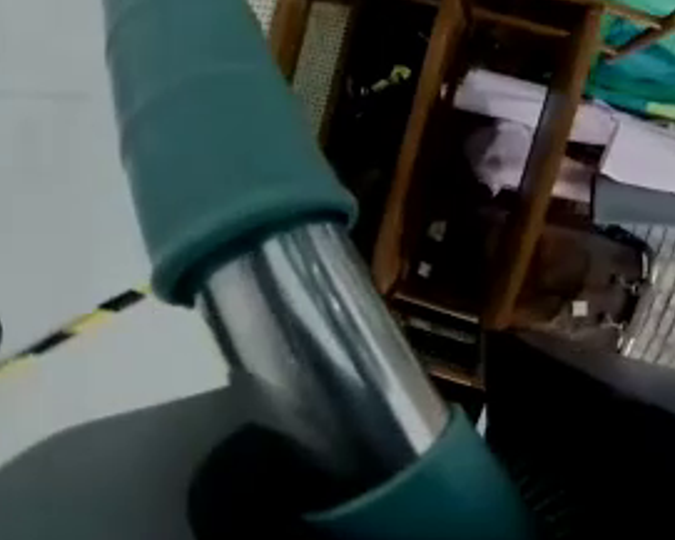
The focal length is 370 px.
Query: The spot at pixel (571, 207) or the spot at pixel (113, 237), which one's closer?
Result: The spot at pixel (113, 237).
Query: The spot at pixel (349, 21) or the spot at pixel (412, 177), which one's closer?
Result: The spot at pixel (412, 177).
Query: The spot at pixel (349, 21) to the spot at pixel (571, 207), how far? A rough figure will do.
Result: 713 millimetres.
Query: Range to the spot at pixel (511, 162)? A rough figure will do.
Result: 764 millimetres.
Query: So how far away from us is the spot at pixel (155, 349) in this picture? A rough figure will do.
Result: 821 millimetres.
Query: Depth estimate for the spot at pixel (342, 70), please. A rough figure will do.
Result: 796 millimetres.
